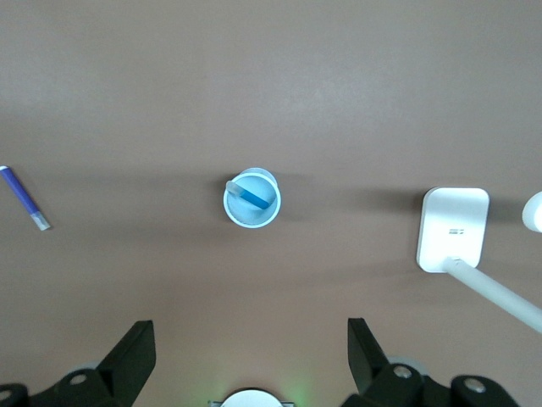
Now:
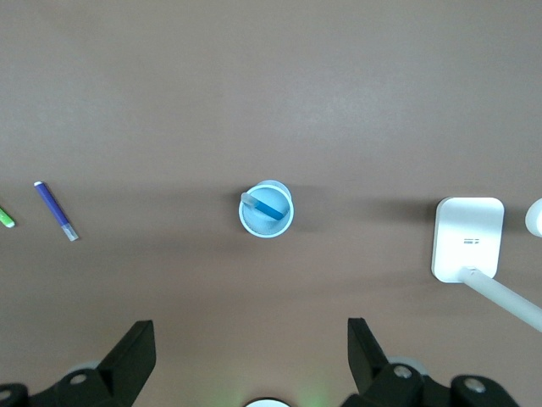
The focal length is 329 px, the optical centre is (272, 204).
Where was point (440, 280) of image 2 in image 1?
[425, 270]
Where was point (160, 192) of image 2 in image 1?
[139, 178]
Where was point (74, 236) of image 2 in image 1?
[45, 226]
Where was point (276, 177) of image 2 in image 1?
[262, 165]
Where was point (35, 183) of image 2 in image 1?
[1, 168]
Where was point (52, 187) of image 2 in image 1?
[18, 172]
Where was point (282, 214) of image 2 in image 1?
[268, 204]
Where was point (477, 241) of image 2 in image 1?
[462, 231]
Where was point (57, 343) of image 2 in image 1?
[28, 338]
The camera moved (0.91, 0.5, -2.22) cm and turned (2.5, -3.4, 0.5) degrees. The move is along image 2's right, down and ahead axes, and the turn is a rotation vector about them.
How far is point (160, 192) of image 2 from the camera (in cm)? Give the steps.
Match in image 1: (139, 178)
Lens distortion: small
Corrected for the turn = (139, 178) rotated by (-2.5, 3.4, -0.5) degrees = (161, 194)
Parallax in y = 194 - 192 = 2 px, too small to triangulate
Depth ≈ 64.0 cm
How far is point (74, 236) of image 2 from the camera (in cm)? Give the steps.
Match in image 1: (45, 226)
Lens distortion: small
Corrected for the turn = (45, 226) rotated by (-2.5, 3.4, -0.5) degrees = (72, 241)
Parallax in y = 241 - 236 = 5 px, too small to triangulate
Depth ≈ 66.0 cm
